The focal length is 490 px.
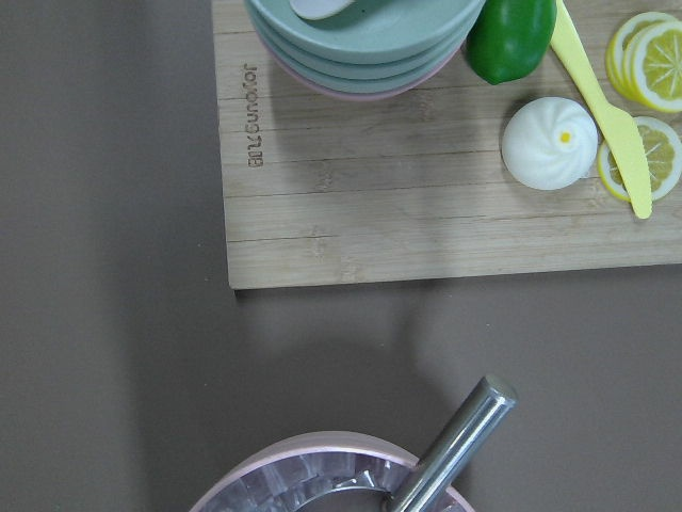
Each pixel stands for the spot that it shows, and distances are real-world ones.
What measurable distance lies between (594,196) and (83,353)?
37.9 cm

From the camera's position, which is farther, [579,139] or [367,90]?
[579,139]

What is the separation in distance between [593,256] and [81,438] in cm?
38.9

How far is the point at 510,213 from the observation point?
13.35 inches

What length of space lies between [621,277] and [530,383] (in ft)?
0.326

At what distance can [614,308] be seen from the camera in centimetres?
35.1

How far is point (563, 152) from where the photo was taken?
304 millimetres

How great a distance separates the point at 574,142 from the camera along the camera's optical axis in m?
0.302

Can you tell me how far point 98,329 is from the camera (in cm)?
35.7

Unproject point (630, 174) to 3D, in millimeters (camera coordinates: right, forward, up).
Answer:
(195, 333, 54)

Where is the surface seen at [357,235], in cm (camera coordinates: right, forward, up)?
(1.0, 33.9, 1.3)

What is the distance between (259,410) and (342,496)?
111 millimetres

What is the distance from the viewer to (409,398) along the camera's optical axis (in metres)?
0.355

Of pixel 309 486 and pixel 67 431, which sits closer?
pixel 309 486

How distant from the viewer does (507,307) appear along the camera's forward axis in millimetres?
352

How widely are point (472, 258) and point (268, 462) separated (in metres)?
0.186

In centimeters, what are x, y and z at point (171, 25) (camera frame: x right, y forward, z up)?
(-12.1, 34.8, 16.2)

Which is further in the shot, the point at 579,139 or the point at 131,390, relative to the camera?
the point at 131,390

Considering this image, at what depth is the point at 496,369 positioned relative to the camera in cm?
35.4

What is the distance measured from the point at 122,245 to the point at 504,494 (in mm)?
330

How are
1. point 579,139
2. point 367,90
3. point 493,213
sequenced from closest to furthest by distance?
1. point 367,90
2. point 579,139
3. point 493,213

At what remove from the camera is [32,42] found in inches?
13.79

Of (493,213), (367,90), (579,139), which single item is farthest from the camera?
(493,213)
